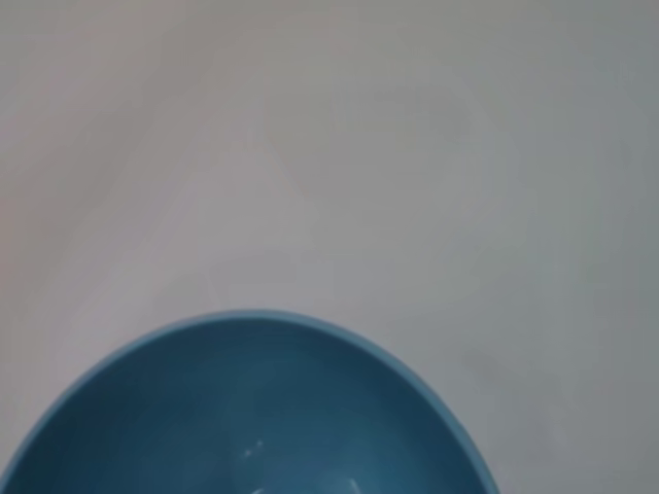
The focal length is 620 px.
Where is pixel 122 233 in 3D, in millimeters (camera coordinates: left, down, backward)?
(102, -7, -299)

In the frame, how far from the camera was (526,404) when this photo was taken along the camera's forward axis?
0.774 ft

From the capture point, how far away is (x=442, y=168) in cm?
29.5

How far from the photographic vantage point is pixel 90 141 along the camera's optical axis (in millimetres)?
332

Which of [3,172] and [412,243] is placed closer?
[412,243]

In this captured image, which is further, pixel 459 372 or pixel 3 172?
pixel 3 172

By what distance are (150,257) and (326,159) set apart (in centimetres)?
9.6

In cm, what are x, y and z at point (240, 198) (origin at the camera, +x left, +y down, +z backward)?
(4.6, -2.4, -30.0)

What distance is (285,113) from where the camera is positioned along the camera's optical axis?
0.33 m

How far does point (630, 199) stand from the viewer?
0.28 meters

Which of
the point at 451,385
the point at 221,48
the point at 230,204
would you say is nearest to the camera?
the point at 451,385

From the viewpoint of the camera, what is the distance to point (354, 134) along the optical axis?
12.31 inches

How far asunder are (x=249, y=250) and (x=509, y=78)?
158 millimetres

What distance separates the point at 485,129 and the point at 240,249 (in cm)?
13.2

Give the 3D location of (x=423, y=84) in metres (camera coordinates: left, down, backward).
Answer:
(-0.045, -0.085, -0.324)

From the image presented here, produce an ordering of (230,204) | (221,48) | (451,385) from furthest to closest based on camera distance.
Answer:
(221,48)
(230,204)
(451,385)

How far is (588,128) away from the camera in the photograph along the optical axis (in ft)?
0.97

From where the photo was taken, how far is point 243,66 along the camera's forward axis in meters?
0.35

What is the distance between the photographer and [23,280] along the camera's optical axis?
0.957ft

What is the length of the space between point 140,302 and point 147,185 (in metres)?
0.06

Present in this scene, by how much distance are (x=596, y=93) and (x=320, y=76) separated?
13.9 centimetres

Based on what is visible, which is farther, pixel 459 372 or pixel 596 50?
pixel 596 50
